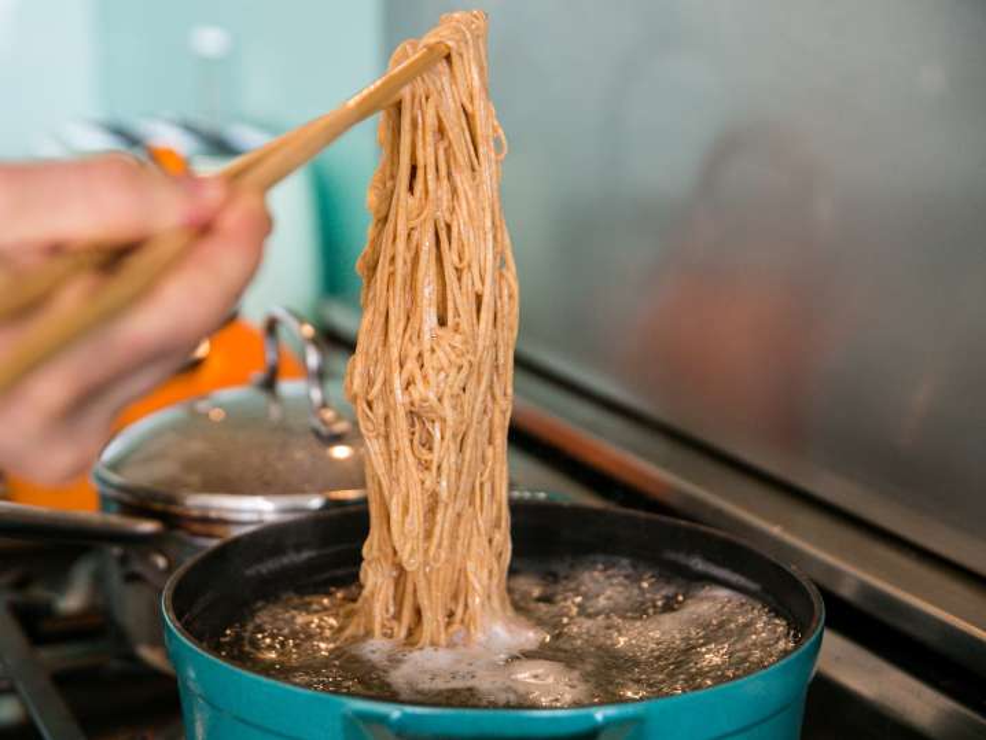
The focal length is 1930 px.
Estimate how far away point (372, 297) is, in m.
0.846
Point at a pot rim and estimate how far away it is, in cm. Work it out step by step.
Position in the image: (392, 703)
Opposite edges: (166, 632), (820, 621)
Apparent span = sqrt((820 - 166)^2 + (632 - 621)^2) = 654 px
Real span: about 26.5 cm
Depth = focal length * real span / apparent span = 1930 * 26.5 / 654 = 78.2 cm
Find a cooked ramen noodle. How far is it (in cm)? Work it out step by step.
Position in the image: (434, 359)
Opposite edges: (429, 644), (445, 18)
Apparent span = sqrt((445 - 429)^2 + (644 - 18)^2) = 626 px
Real span: about 27.2 cm
Depth = focal length * real span / apparent span = 1930 * 27.2 / 626 = 83.9 cm
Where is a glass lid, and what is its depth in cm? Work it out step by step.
Position in the image: (242, 446)
Opposite edges: (96, 479), (352, 422)
Apparent span = sqrt((352 - 96)^2 + (479 - 422)^2) = 262 px
Real span: about 14.2 cm
Depth = focal length * real span / apparent span = 1930 * 14.2 / 262 = 104.6 cm
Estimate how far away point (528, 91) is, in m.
1.304
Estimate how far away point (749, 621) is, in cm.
85.7
